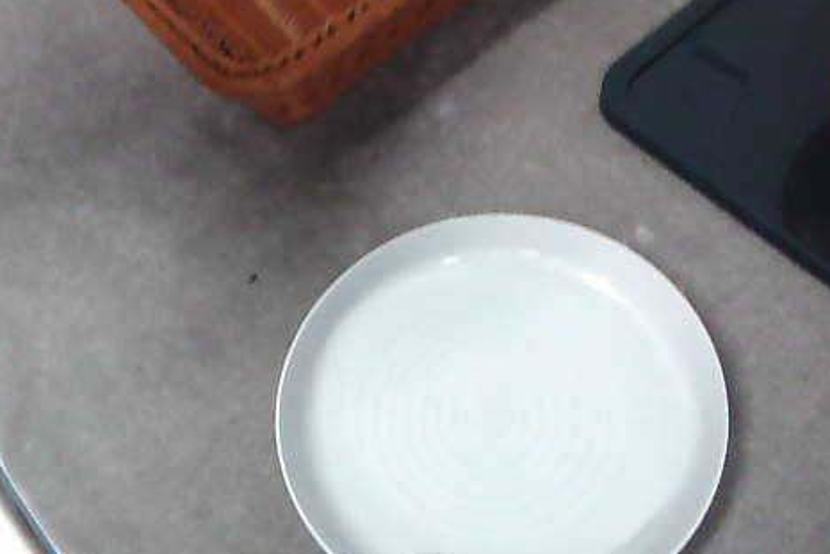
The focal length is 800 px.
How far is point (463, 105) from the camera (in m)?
0.425
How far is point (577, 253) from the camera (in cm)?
36.6
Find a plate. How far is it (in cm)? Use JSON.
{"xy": [501, 408], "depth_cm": 35.3}
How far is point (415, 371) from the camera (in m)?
0.367
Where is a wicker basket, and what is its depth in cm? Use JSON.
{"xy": [248, 47], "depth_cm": 46.1}
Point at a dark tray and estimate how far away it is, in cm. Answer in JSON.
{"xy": [724, 93], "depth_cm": 39.3}
